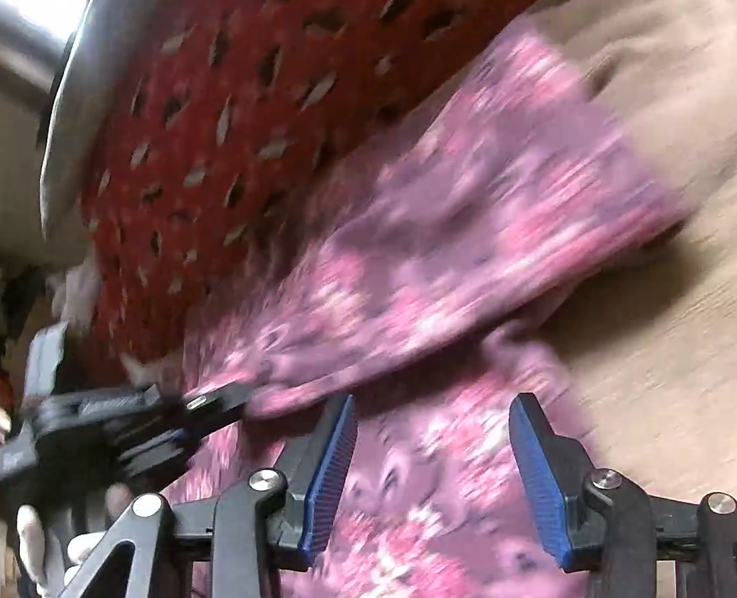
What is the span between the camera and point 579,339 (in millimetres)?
135

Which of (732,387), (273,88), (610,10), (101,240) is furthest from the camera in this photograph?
(101,240)

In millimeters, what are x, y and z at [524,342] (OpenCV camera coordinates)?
(58, 17, 145)

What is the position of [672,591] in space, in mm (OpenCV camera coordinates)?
(84, 89, 72)

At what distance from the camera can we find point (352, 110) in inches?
14.81

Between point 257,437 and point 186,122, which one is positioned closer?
point 257,437

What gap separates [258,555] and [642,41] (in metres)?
0.260

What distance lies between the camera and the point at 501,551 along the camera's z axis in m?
0.122

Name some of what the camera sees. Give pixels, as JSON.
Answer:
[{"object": "garment", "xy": [452, 239]}]

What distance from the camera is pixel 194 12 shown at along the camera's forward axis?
0.949 ft

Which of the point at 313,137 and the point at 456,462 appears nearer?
the point at 456,462

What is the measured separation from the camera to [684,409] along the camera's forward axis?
0.095m

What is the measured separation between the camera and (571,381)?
0.429 feet

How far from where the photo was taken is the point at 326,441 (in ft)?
0.324

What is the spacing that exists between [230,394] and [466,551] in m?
0.131

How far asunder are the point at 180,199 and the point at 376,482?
16.34 inches

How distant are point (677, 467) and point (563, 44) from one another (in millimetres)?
241

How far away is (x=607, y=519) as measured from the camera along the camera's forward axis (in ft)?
0.199
